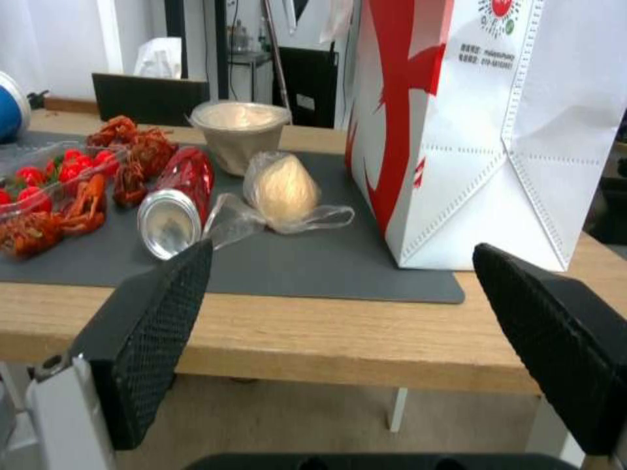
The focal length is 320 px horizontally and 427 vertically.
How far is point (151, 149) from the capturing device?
1.573 feet

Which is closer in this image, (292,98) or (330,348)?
(330,348)

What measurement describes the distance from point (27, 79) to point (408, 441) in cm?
136.3

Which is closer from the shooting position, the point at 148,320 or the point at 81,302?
the point at 148,320

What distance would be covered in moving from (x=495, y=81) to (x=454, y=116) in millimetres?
42

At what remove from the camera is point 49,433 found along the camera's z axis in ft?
0.212

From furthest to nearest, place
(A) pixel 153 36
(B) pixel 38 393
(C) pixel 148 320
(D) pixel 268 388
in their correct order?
(D) pixel 268 388 → (A) pixel 153 36 → (C) pixel 148 320 → (B) pixel 38 393

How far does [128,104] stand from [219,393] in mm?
777

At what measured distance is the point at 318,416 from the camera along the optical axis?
1111mm

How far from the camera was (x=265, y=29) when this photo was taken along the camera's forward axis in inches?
101.10

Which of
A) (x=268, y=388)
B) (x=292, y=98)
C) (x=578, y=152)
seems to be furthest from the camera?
(x=292, y=98)

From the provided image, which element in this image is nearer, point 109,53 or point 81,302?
point 81,302

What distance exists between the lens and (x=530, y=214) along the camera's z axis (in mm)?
320

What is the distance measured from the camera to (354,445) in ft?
3.433

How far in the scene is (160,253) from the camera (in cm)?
30.8

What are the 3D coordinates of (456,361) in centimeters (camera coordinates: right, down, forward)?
(10.9, 7.3, 23.9)

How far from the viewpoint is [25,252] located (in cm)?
29.2

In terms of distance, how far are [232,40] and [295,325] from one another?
1.925 metres

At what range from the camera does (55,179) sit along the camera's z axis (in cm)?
38.6

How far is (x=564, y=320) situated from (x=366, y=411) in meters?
1.177

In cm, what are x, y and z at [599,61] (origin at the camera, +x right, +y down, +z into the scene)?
(25.2, -11.4, 27.6)

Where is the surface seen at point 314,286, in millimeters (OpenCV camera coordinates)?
(1, 38, 299)

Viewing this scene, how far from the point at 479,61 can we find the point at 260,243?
25.0 cm
